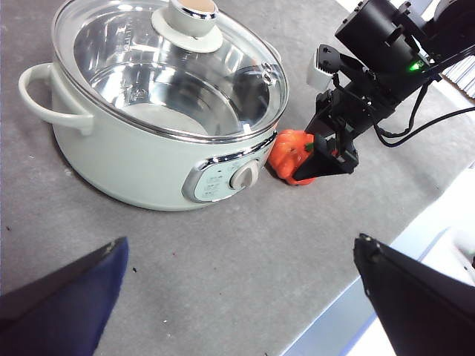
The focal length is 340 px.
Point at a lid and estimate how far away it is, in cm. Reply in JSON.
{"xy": [154, 87], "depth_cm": 45.5}
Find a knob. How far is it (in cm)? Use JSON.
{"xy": [245, 178], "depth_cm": 35.0}
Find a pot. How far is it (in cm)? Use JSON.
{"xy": [168, 94], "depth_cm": 46.8}
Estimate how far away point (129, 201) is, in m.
0.360
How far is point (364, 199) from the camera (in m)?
0.528
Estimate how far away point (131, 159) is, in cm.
31.1
